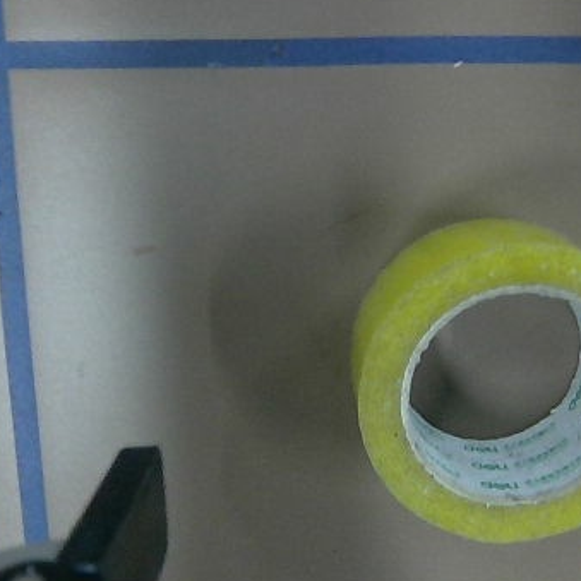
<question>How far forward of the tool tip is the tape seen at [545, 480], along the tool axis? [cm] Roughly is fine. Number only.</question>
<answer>13</answer>
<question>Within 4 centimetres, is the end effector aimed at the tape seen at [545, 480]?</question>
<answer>No.</answer>
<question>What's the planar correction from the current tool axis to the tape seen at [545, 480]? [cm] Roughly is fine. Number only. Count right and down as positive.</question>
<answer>6, 7</answer>
